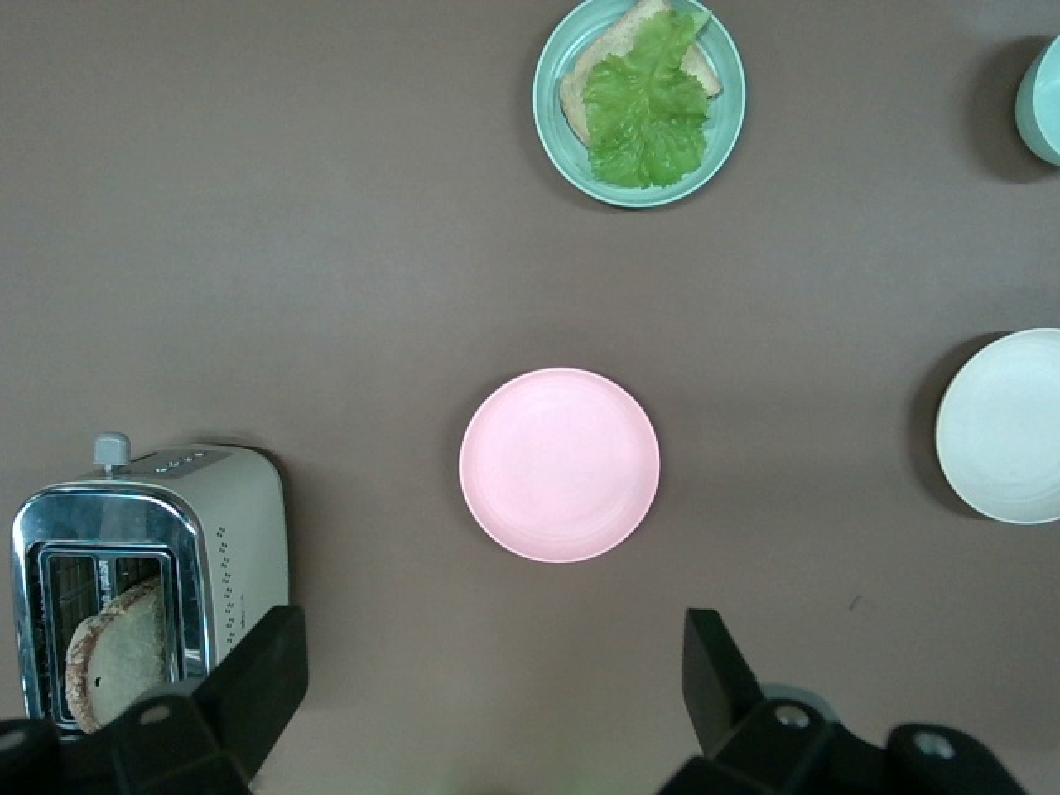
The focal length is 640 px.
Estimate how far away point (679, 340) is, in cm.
64.7
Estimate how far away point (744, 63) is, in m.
0.609
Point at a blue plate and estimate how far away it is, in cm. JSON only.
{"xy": [580, 28], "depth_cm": 59.2}
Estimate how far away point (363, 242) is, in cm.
63.2
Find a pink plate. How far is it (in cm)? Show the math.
Position in the image: (560, 448)
Opposite edges: (461, 465), (658, 465)
Size in pixels = 658 - 461 = 197 px
Actual size ≈ 20.0 cm
Depth = focal length * actual size / size in pixels = 640 * 20.0 / 197 = 65.0 cm
